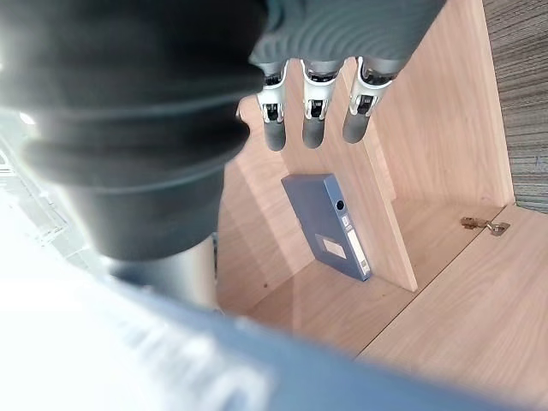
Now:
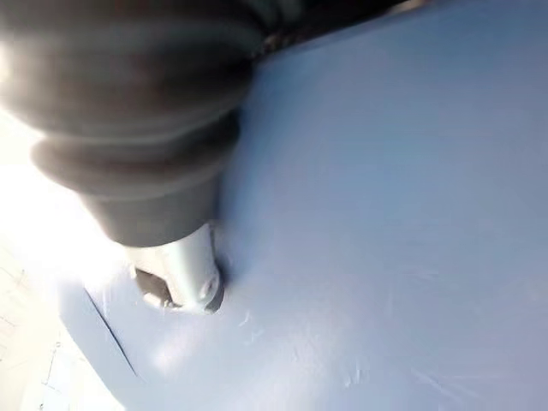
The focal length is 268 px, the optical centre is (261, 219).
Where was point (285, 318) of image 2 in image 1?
out of view
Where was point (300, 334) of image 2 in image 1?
out of view
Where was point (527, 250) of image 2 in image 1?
out of view
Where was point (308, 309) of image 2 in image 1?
out of view
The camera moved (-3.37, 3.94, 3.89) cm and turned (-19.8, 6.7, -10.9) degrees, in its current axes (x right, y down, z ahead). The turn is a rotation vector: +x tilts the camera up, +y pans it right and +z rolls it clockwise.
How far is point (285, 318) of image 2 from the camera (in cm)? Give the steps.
Match in image 1: out of view, so can't triangulate
Estimated depth ≈ 11.3 cm
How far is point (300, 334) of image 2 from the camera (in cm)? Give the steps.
Match in image 1: out of view, so can't triangulate
Estimated depth ≈ 11.5 cm
